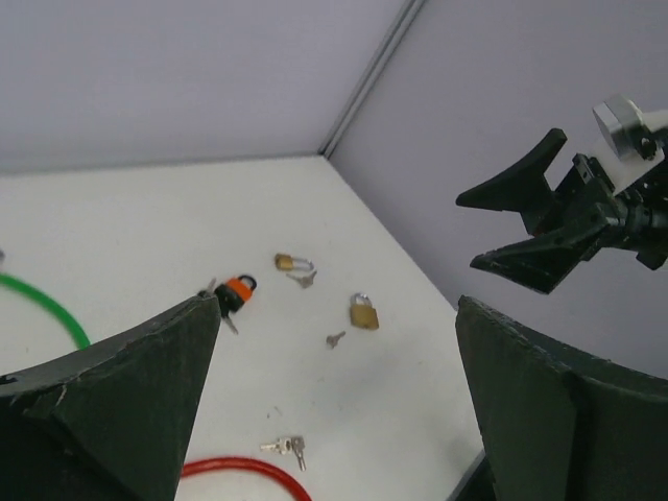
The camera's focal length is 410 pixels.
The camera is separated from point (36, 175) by 59 centimeters.
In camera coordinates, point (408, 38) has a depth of 87 centimeters.
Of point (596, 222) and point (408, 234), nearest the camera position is point (596, 222).
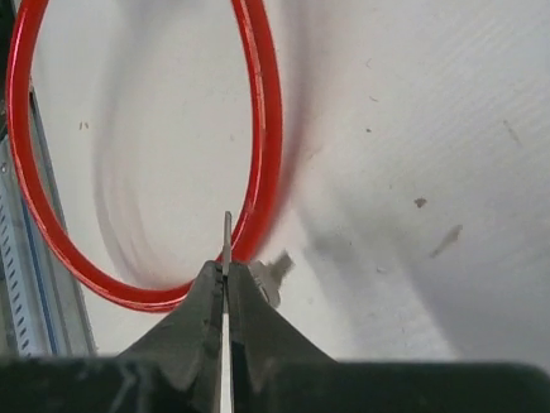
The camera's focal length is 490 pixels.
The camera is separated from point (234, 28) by 25 centimeters.
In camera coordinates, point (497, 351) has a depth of 16 centimeters.
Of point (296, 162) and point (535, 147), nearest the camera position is point (535, 147).
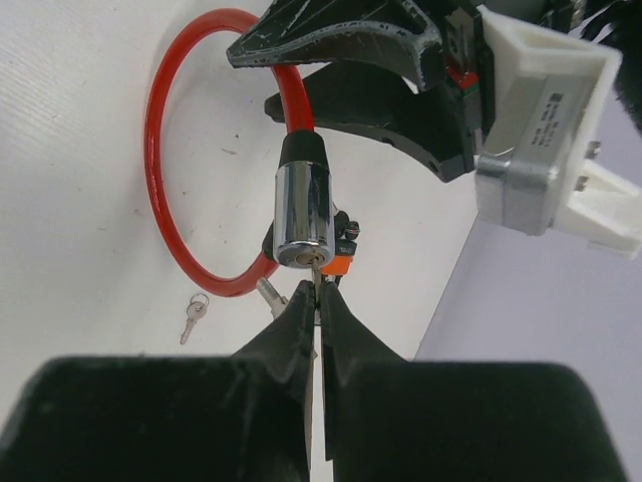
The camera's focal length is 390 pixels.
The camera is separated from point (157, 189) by 32 centimeters.
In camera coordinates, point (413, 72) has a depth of 15 centimeters.
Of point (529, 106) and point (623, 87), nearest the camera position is point (529, 106).
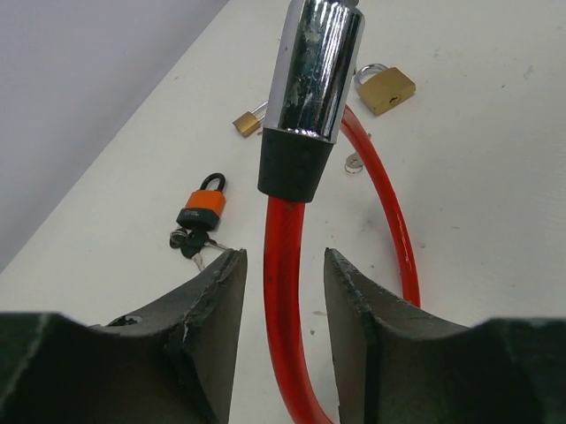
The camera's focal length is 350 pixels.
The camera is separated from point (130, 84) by 59 centimeters.
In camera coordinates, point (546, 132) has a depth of 28 centimeters.
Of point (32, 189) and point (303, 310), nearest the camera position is point (303, 310).
